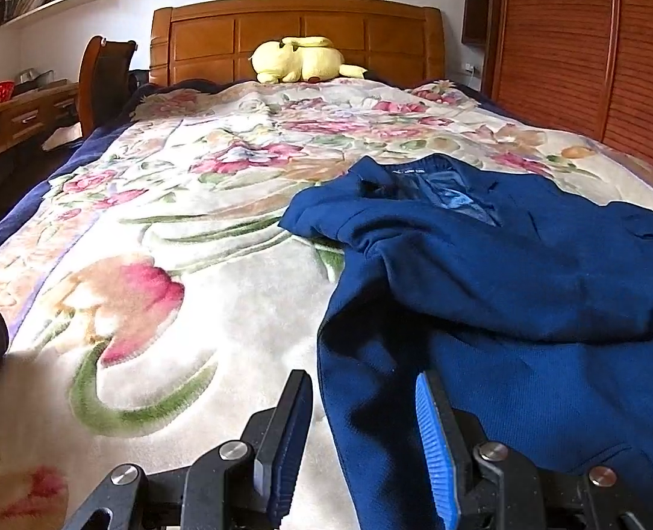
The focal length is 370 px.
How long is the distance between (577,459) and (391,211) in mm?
209

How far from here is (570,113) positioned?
97.4 cm

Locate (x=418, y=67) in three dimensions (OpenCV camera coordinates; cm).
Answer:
(42.2, -96.9, 158.6)

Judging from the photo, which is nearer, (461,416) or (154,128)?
(461,416)

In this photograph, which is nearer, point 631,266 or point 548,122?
point 631,266

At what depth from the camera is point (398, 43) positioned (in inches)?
60.27

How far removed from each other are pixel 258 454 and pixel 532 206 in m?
0.448

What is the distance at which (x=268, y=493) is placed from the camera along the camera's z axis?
2.59 inches

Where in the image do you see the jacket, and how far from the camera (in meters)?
(585, 368), 0.177 meters

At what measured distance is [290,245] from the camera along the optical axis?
33.9cm

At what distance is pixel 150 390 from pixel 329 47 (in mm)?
1484

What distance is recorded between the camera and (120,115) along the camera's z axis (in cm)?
104.6

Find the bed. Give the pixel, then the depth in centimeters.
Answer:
[145,260], 31.4 centimeters

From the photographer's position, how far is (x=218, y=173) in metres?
0.524

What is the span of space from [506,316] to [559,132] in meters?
0.754

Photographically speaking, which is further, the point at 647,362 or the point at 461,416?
the point at 647,362

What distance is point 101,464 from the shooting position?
145mm

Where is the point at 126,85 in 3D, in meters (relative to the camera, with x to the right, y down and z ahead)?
(-0.750, -0.669, 1.122)

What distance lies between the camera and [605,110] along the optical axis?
0.816 meters
